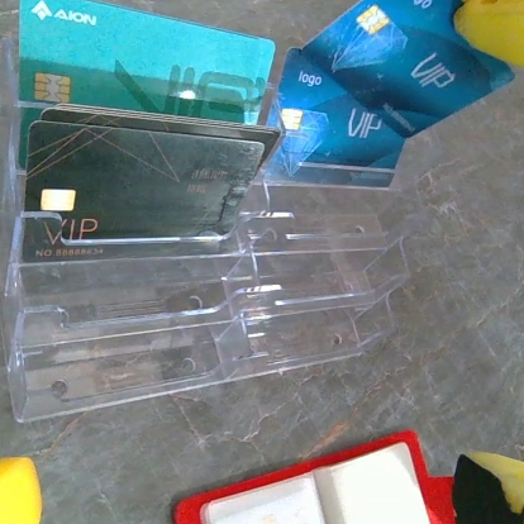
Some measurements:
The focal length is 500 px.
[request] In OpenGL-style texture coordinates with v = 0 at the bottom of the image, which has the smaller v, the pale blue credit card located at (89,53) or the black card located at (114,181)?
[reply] the black card
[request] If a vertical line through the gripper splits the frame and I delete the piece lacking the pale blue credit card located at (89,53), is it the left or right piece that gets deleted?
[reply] right
